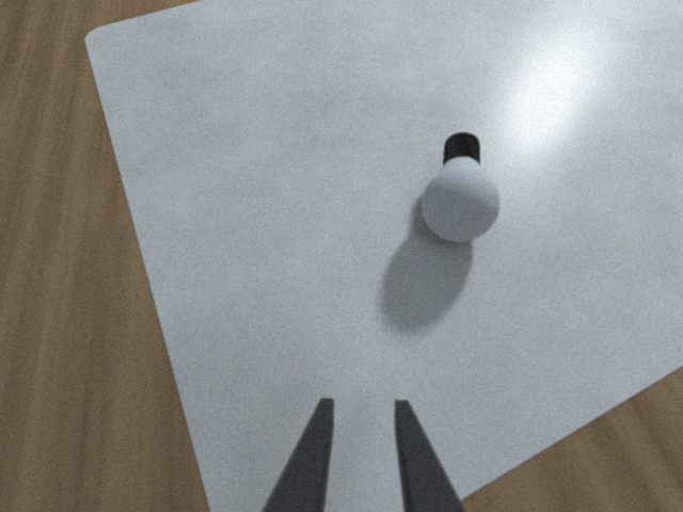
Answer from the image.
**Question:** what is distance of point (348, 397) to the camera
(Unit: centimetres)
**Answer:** About 12.6 cm

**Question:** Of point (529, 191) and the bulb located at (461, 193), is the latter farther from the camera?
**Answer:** No

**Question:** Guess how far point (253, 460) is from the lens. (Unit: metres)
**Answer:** About 0.117 m

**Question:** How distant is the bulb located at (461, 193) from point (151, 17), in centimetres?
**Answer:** About 22.1 cm

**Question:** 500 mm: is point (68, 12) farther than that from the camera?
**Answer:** No

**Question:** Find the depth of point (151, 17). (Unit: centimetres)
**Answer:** About 24.2 cm

